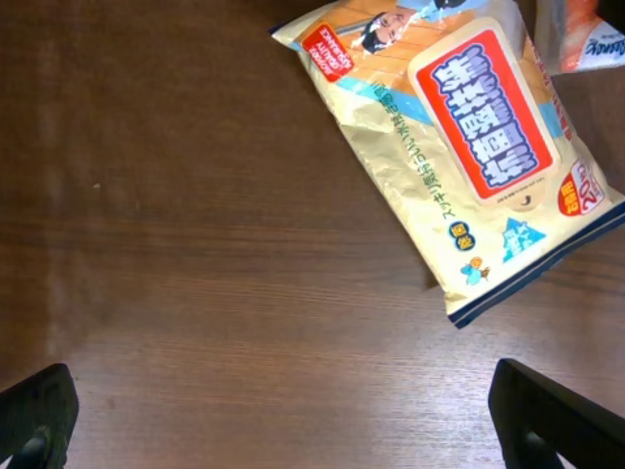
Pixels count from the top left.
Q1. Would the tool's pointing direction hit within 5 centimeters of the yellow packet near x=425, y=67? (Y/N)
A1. N

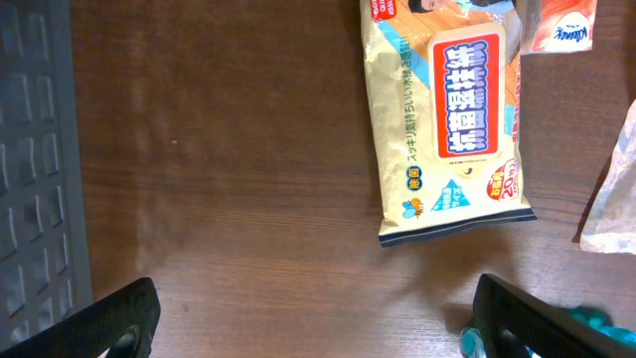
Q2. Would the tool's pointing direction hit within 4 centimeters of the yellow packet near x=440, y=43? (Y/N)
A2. N

